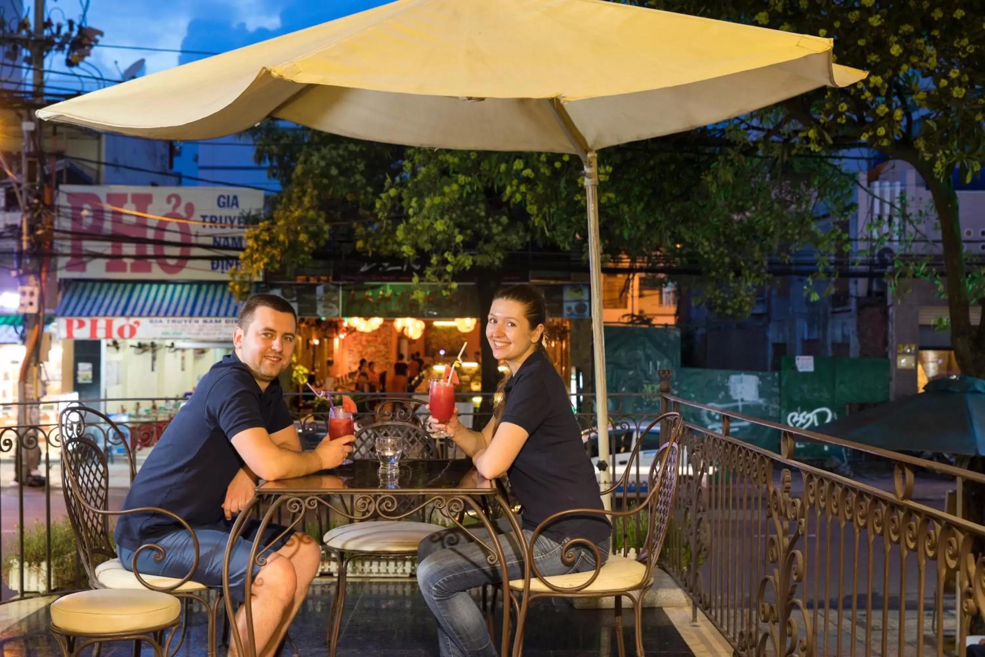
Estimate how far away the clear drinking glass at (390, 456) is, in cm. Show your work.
Edge pixels: (388, 436), (388, 473)
Physical size ≈ 13.9 cm
Size in pixels = 473 - 436 = 37 px
Focal length ≈ 880 px
Distance = focal length · physical size / size in pixels = 880 · 13.9 / 37 = 330.6 cm
